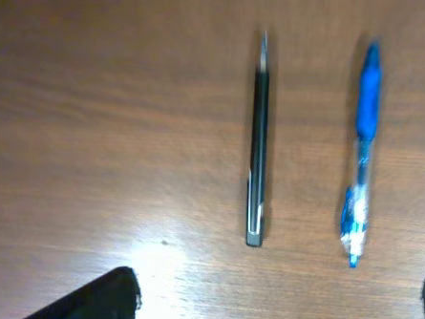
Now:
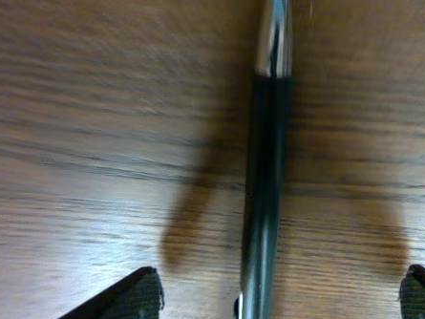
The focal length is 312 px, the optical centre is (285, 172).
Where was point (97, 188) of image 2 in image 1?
[191, 123]
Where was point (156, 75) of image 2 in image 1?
[221, 73]
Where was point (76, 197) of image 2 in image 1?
[182, 128]
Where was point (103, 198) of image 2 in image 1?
[193, 128]
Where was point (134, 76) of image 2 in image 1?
[212, 74]
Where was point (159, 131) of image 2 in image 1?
[220, 96]
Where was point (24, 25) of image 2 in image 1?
[174, 56]
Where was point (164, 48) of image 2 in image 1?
[225, 62]
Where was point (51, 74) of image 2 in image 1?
[181, 74]
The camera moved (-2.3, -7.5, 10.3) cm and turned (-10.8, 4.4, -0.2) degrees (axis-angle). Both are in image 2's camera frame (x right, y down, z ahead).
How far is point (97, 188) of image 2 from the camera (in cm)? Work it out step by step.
In image 1: (191, 123)
Lens distortion: small
With the camera's turn undone = (191, 123) rotated by (10.8, -4.4, 0.2) degrees = (159, 57)
Parallax in y = 57 − 188 = -131 px
Pixels from centre = 57 − 172 = -115 px
Depth = (focal length × move down − pixels from centre × move ahead) / parallax = (312 × (-7.5) − (-115) × 10.3) / (-131) = (-2340 − (-1184.5)) / (-131) = -1155.5 / (-131) = 8.8 cm
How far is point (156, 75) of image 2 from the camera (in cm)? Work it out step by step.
In image 1: (221, 73)
Lens distortion: small
With the camera's turn undone = (221, 73) rotated by (10.8, -4.4, 0.2) degrees = (189, 0)
Parallax in y = 0 − 75 = -75 px
Pixels from centre = 0 − 172 = -172 px
Depth = (focal length × move down − pixels from centre × move ahead) / parallax = (312 × (-7.5) − (-172) × 10.3) / (-75) = (-2340 − (-1771.6)) / (-75) = -568.4 / (-75) = 7.6 cm
